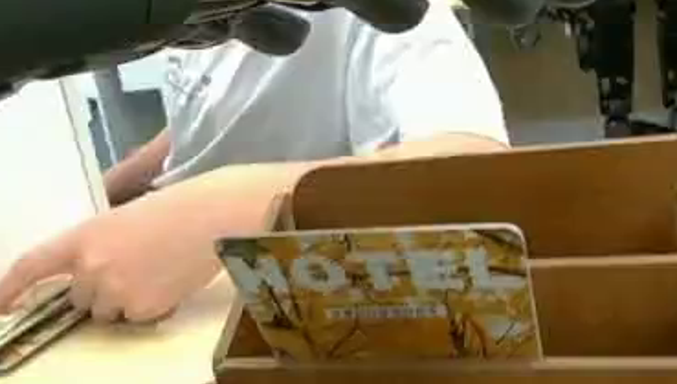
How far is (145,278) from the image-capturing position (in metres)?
0.427

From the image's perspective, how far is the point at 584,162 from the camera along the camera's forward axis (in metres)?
0.173

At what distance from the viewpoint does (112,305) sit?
1.399 ft

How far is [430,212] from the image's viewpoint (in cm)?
18.2

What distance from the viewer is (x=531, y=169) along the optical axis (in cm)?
17.5

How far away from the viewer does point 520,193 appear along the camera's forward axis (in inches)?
6.99
